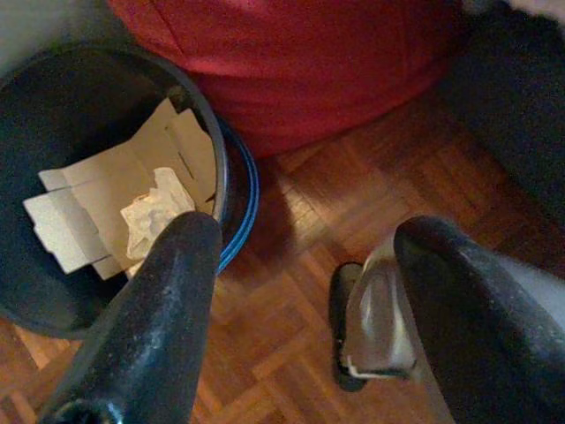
- black bin position in the image: (221, 168)
- farther from lens, point (181, 178) or point (507, 315): point (181, 178)
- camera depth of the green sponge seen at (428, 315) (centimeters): Not in this picture.
- point (227, 367) z-depth (centimeters): 59.8
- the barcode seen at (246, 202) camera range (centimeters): Not in frame.
